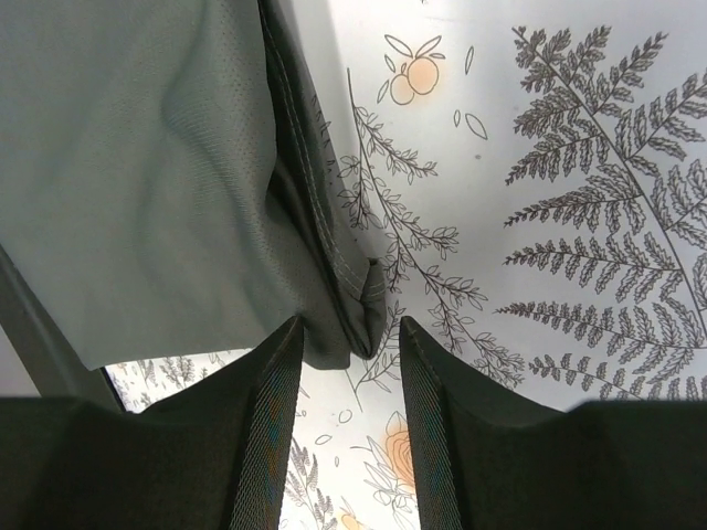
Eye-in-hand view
Need the farther of point x=133, y=337 and point x=0, y=276 from the camera.
[1] point x=0, y=276 [2] point x=133, y=337
1
Need the farther of point x=213, y=81 and point x=162, y=266 from the camera.
[1] point x=213, y=81 [2] point x=162, y=266
2
Need the farther of point x=246, y=497 and point x=433, y=138 from the camera.
[1] point x=433, y=138 [2] point x=246, y=497
1
Tell me how far into the scene point x=307, y=35 sits, measured from the camera.
[1] 0.290 metres [2] 0.140 metres
2
what's the real distance point x=162, y=266 to point x=213, y=81
[1] 0.097 metres [2] 0.182 metres
1
